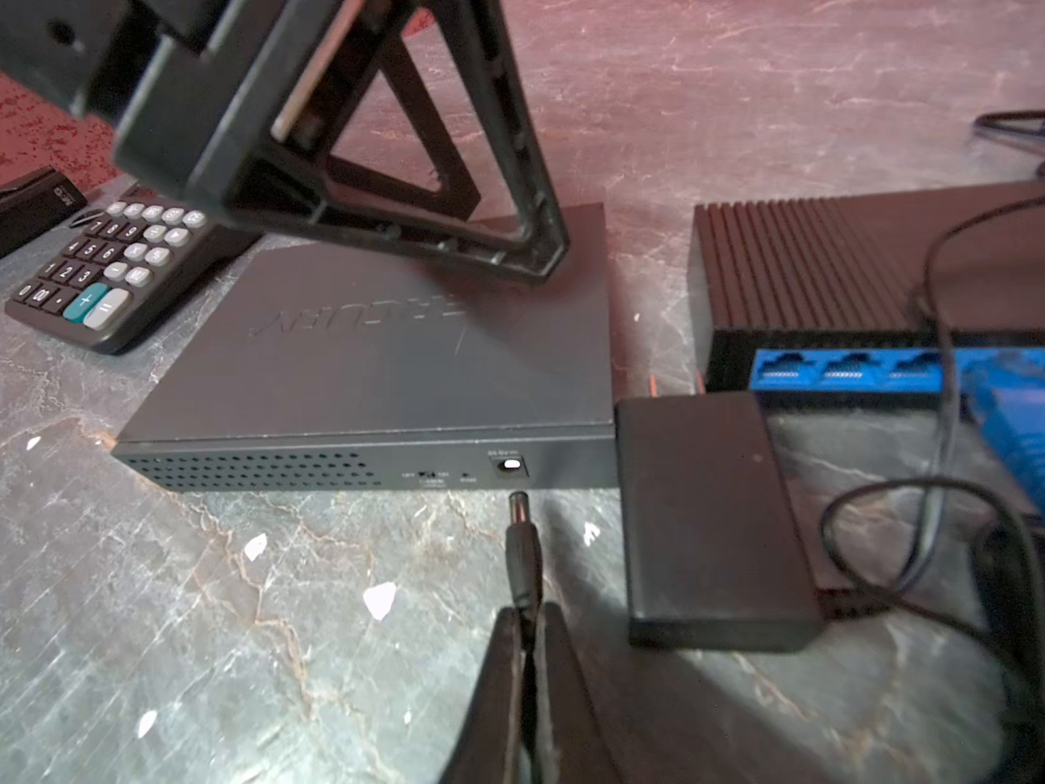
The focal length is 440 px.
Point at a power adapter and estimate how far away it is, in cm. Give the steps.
Pixel: (718, 575)
Edge pixels: (624, 530), (794, 519)
Apparent span = sqrt((794 - 624)^2 + (530 - 519)^2) = 170 px
Actual span ≈ 3.3 cm
Distance from the camera = focal length * actual span / apparent span = 440 * 3.3 / 170 = 8.5 cm
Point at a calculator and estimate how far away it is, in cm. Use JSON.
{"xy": [144, 249], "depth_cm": 24.3}
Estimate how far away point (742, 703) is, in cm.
9.2
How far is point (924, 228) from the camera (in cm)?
12.6
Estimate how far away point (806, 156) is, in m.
0.208
